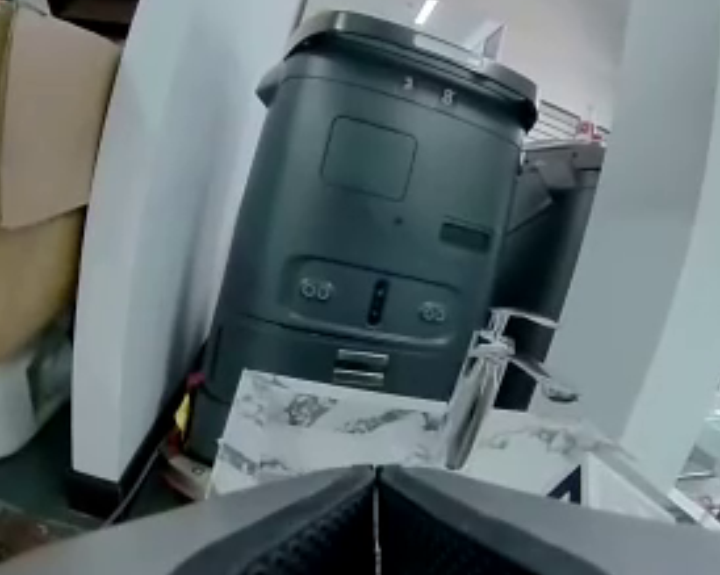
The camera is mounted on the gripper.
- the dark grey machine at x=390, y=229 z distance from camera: 70 centimetres
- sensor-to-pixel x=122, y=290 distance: 59 centimetres
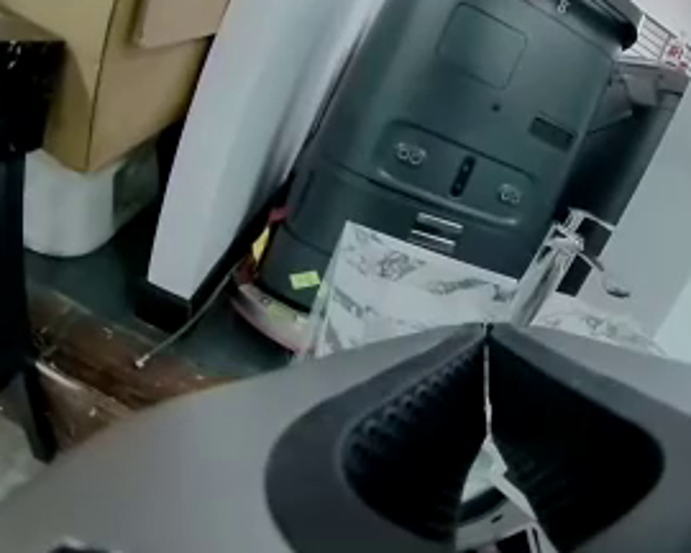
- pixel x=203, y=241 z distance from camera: 78 centimetres
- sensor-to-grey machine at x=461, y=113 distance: 66 centimetres
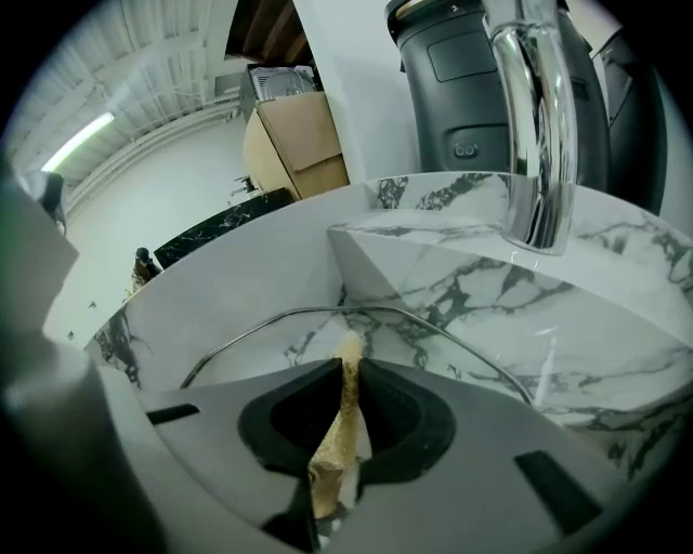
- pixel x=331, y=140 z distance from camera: 47 centimetres
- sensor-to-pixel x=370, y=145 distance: 47 centimetres
